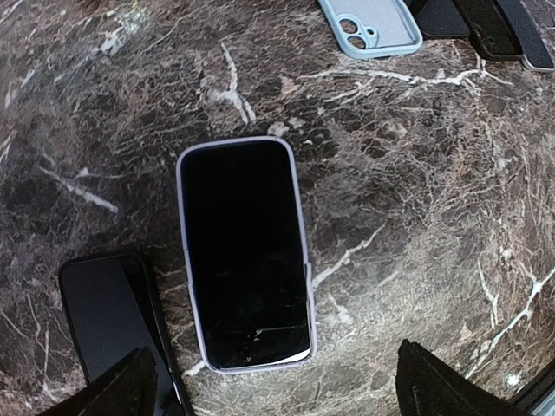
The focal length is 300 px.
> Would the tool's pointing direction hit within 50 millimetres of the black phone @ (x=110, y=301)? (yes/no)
No.
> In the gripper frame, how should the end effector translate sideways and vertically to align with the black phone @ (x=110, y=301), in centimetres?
The gripper should go 11.1 centimetres left and 4.1 centimetres down.
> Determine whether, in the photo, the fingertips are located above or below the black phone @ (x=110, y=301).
In the photo, the fingertips are below the black phone @ (x=110, y=301).
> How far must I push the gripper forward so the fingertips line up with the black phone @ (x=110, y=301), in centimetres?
I'd say 7.1 centimetres.
